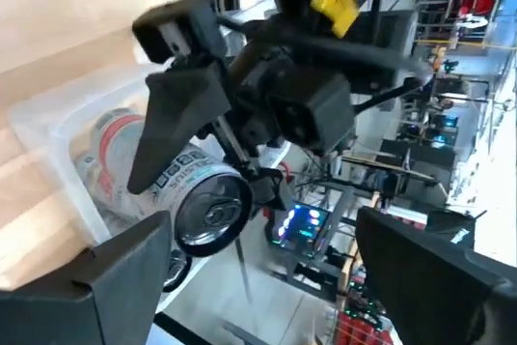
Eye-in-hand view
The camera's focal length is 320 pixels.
In this image, the held can @ (208,207) sits on the gripper's left.
Along the tool axis, the held can @ (208,207) sits beyond the tool tip by 70 mm.
